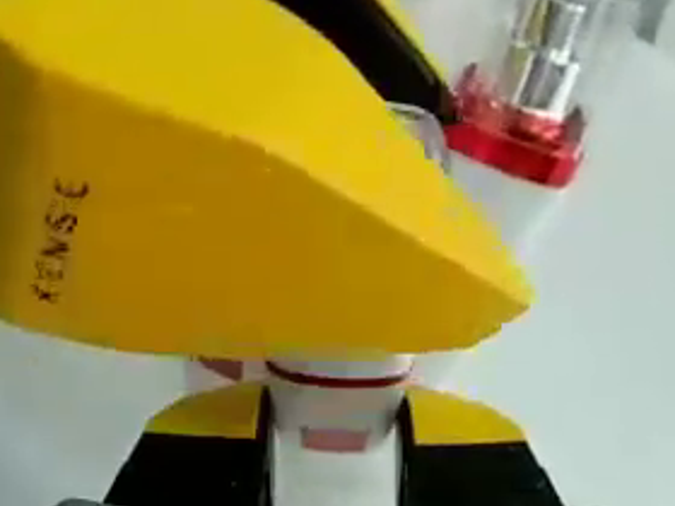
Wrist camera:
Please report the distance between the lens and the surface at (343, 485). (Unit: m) 0.171 meters.
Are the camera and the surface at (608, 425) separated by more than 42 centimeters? No.
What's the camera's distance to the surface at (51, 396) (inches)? 6.6 inches.
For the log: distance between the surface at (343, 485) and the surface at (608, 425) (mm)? 126 millimeters.
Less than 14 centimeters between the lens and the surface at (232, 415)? Yes.
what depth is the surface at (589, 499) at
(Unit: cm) 17.6 centimeters.
